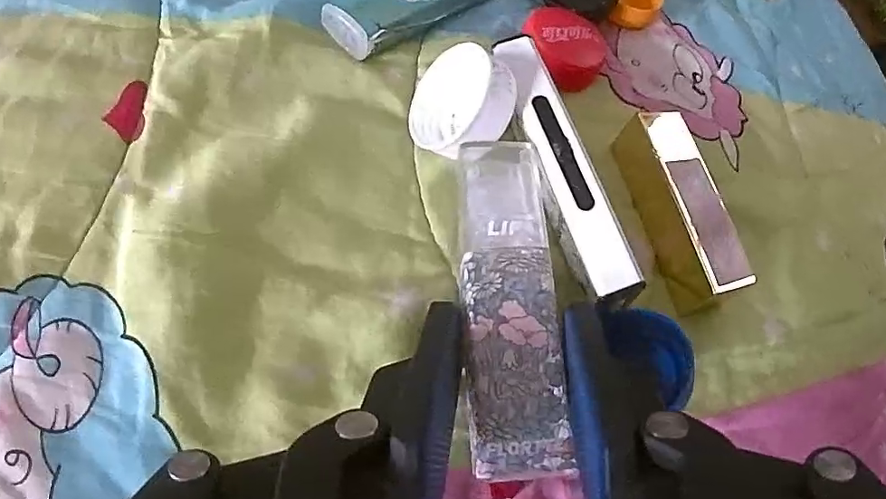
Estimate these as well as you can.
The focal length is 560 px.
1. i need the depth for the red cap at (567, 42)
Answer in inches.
That's 7.0 inches.
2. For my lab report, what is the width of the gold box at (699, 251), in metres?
I'd estimate 0.024 metres.
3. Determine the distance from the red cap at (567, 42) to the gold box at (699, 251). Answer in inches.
They're about 3.1 inches apart.
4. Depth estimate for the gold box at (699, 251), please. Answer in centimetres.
Around 14.4 centimetres.
